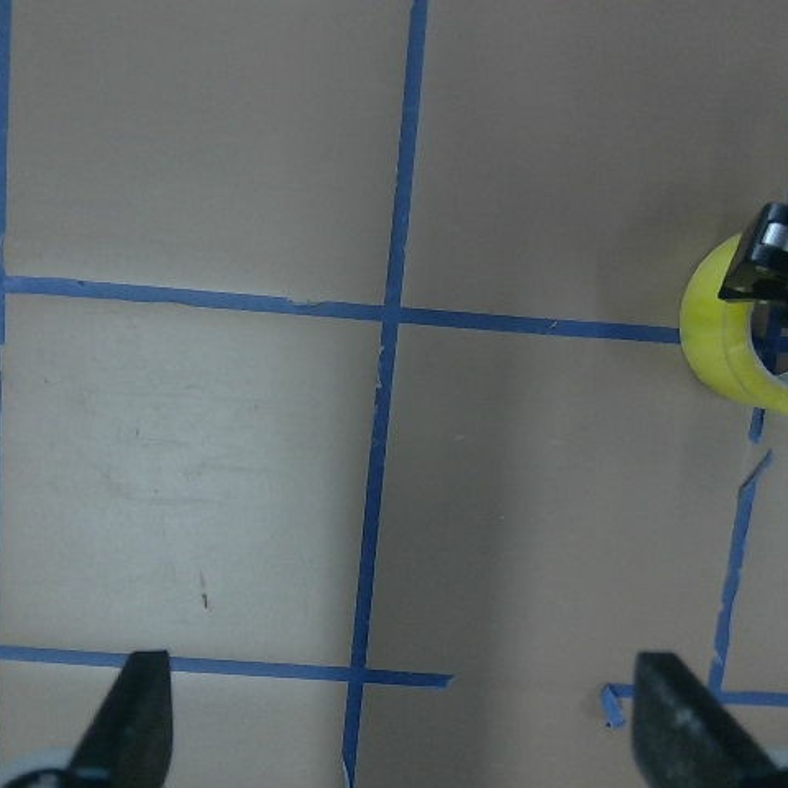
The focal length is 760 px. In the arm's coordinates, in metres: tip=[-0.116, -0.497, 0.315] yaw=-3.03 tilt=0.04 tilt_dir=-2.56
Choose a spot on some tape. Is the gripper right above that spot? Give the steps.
Tape: at (728, 335)
Going straight down, the gripper lands at: (345, 439)
Gap right in the image ≈ 0.213 m
Gap up in the image ≈ 0.061 m
Image right, in the arm's axes = (cos(yaw), sin(yaw)) = (cos(-3.03), sin(-3.03)) = (-0.994, -0.111)
Image up, in the arm's axes = (-sin(yaw), cos(yaw)) = (0.111, -0.994)
Move = gap right × image right + gap up × image up = 0.213 × (-0.994, -0.111) + 0.061 × (0.111, -0.994) = (-0.205, -0.084) m
New position = tip + move = (-0.116, -0.497) + (-0.205, -0.084) = (-0.321, -0.581) m
Distance to move = √((-0.205)² + (-0.084)²) = 0.222 m
Lined up (within 0.02 m)? 0.222 ≥ 0.02, so no
